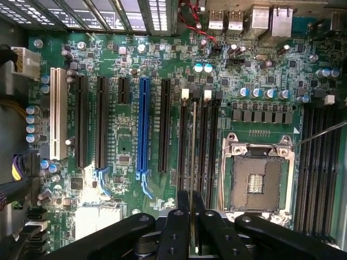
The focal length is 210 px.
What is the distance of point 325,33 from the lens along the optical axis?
7.55 inches

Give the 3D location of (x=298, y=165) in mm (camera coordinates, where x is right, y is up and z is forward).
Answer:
(129, -34, 217)

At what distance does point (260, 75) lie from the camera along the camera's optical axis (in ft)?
0.69

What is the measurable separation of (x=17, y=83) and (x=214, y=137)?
0.20m

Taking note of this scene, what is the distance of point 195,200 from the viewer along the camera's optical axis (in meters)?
0.13

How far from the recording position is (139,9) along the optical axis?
158 mm

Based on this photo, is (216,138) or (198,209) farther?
(216,138)

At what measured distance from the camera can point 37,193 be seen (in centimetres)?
21.0

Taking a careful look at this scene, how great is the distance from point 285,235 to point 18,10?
0.23 meters

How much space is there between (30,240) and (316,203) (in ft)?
0.96

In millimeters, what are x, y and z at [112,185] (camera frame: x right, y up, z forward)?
(-62, -54, 217)

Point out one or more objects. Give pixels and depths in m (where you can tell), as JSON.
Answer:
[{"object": "motherboard", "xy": [131, 92], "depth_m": 0.210}, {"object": "ram", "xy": [193, 156]}]

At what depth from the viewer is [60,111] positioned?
0.20 m

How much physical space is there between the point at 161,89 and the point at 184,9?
71 millimetres

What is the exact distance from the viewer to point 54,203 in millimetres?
217

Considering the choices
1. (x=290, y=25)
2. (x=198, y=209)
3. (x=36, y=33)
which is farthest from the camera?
(x=36, y=33)

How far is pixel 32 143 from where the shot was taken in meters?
0.21

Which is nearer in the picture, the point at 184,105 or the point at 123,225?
the point at 123,225
